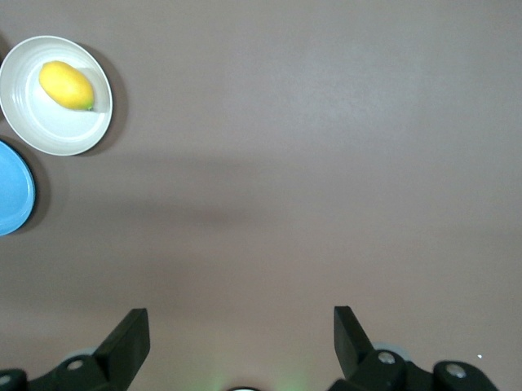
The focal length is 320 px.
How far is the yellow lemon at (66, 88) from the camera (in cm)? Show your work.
Actual size ≈ 6.2 cm
Edge pixels: (56, 102), (79, 71)
Apparent size = √((79 − 56)² + (102 − 71)²) = 39 px
Distance from the camera = focal length × actual size ÷ apparent size = 320 × 6.2 ÷ 39 = 50.9 cm
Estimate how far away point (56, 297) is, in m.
0.66
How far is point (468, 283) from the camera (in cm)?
61.5
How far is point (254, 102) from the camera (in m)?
0.55
